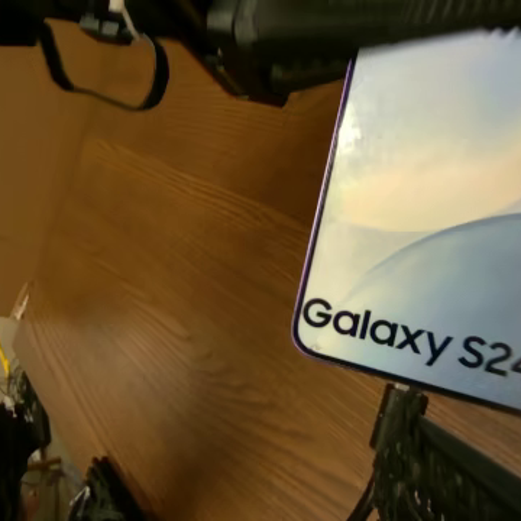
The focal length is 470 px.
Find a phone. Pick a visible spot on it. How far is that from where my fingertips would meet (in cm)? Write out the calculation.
Where the fingertips would meet: pixel (207, 430), depth ≈ 9.5 cm
Phone: pixel (488, 116), depth ≈ 12.7 cm
Ahead = object depth − fingertip depth = 12.7 − 9.5 = 3.2 cm
Right of the fingertips ≈ 7.7 cm
Down from the fingertips ≈ -7.4 cm
Distance = √(ahead² + right² + down²) = √(3.2² + 7.7² + (-7.4)²) = 11.1 cm
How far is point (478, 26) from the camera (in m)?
0.128
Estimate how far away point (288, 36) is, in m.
0.136
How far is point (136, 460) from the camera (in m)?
0.547
